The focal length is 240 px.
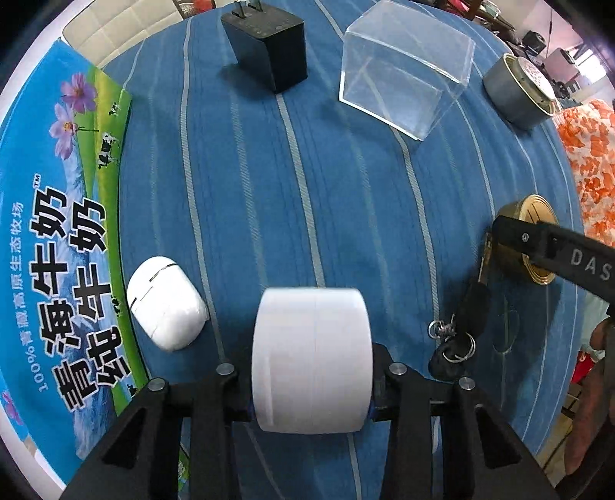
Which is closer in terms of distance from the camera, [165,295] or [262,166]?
[165,295]

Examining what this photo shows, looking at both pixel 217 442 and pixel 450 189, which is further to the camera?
pixel 450 189

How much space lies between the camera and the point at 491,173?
0.14 meters

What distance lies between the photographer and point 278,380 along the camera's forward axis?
69 millimetres

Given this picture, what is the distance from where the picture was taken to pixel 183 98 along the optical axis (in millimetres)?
136

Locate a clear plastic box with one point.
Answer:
[403,72]

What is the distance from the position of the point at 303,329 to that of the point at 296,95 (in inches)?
5.95

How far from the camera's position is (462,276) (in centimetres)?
13.6

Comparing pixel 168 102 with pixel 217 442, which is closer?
pixel 217 442

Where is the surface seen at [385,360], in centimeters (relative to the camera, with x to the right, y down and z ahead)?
(3.0, 3.9, 8.4)

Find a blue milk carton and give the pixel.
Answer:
(49, 230)

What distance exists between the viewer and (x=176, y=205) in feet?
0.45

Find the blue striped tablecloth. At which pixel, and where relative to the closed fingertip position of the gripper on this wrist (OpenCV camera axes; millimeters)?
[269,192], offset (-23, -76, 6)

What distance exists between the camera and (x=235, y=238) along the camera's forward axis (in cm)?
13.7

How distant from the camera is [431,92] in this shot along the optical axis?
0.09 meters

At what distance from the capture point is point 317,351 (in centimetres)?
7.2

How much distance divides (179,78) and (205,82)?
3.3 cm

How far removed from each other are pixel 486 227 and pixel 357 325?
136mm

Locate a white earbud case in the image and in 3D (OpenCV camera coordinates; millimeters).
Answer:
(164, 302), at (-81, 23, 114)

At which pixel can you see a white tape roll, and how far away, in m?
(312,357), 0.071 m

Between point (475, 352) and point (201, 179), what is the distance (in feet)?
0.76

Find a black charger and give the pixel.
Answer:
[269,49]

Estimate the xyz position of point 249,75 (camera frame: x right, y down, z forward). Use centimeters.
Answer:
(-4.6, -14.4, 13.6)
